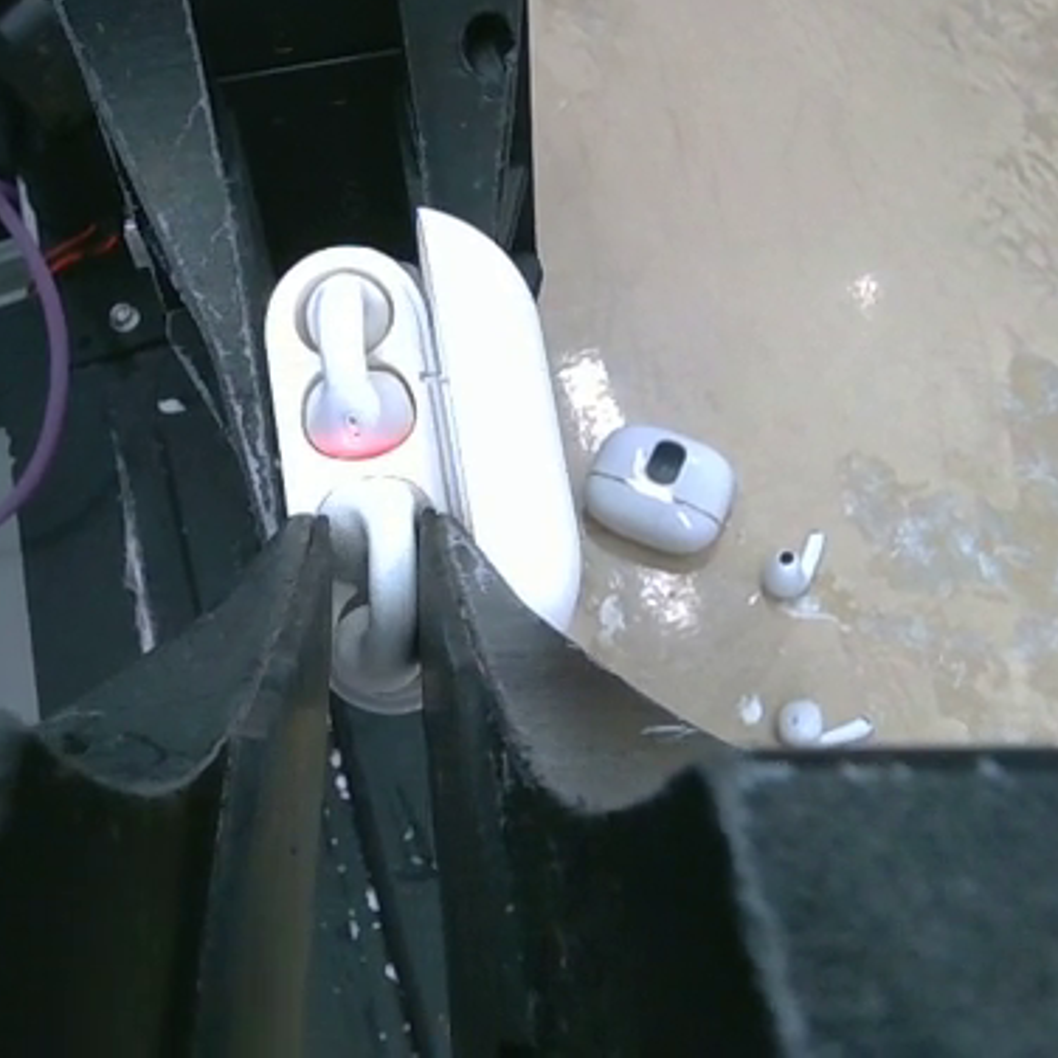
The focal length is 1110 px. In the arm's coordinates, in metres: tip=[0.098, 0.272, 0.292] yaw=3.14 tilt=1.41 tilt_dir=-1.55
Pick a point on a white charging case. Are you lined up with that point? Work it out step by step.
White charging case: pixel (482, 451)
Spot straight below the gripper: (372, 532)
Error right in the picture ≈ 0.016 m
Error up in the picture ≈ 0.005 m
Picture right, in the arm's axes = (cos(yaw), sin(yaw)) = (cos(3.14), sin(3.14)) = (-1.000, 0.002)
Picture up, in the arm's axes = (-sin(yaw), cos(yaw)) = (-0.002, -1.000)
Move = error right * picture right + error up * picture up = 0.016 * (-1.000, 0.002) + 0.005 * (-0.002, -1.000) = (-0.016, -0.005) m
Goal = tip + move = (0.098, 0.272) + (-0.016, -0.005) = (0.082, 0.267) m
Distance to move = sqrt((-0.016)^2 + (-0.005)^2) = 0.017 m
Lined up (within 0.02 m)? 0.017 < 0.02, so yes
